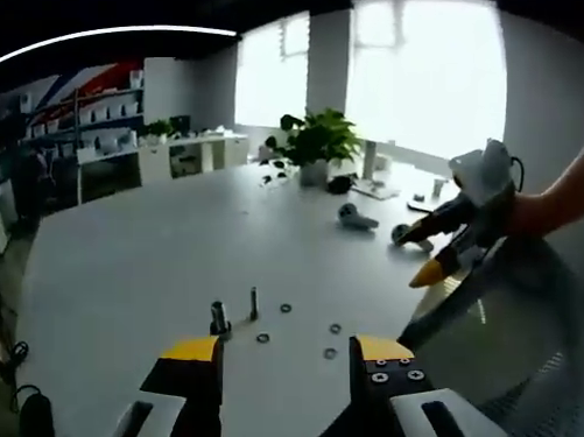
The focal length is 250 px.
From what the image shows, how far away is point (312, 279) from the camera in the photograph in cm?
49.6

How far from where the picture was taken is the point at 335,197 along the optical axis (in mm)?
997

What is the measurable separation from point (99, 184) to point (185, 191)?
13.984ft

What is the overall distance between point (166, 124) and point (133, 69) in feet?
8.87

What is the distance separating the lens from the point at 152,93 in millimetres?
4227

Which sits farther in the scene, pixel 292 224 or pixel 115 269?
pixel 292 224

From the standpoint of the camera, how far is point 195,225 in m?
0.69

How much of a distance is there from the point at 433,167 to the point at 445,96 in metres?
0.74

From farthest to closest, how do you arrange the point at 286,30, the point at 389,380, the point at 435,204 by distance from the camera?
the point at 286,30 → the point at 435,204 → the point at 389,380

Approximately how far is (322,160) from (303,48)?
9.268 feet

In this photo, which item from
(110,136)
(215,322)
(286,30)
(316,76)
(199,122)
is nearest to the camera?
(215,322)

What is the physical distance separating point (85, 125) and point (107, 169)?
3.620 ft

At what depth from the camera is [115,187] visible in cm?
350.0

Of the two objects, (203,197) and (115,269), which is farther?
(203,197)

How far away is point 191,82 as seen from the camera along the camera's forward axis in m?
4.79

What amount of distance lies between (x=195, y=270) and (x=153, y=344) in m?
0.21

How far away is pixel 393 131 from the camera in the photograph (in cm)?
232.9

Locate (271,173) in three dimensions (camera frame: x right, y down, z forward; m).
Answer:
(-0.113, -0.247, 1.326)

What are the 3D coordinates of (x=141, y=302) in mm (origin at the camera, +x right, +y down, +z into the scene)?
(-280, 154, 381)

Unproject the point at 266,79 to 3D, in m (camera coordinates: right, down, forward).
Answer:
(-0.395, -2.258, 3.555)

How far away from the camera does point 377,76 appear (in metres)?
2.24

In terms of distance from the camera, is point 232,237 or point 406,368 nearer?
point 406,368

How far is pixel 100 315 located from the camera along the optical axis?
327 millimetres
